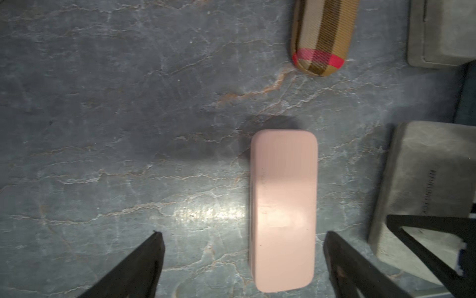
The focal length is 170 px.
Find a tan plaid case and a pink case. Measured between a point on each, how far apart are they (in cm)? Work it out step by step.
Tan plaid case: at (324, 19), depth: about 15.8 cm
Pink case: at (283, 187), depth: about 16.9 cm
Gap in the image plane: about 15.6 cm
Depth gap = 16.9 - 15.8 = 1.1 cm
Distance = sqrt(gap in the image plane^2 + depth gap^2) = sqrt(15.6^2 + 1.1^2) = 15.6 cm
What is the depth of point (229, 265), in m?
0.200
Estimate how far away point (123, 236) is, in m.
0.179
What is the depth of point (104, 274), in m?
0.179
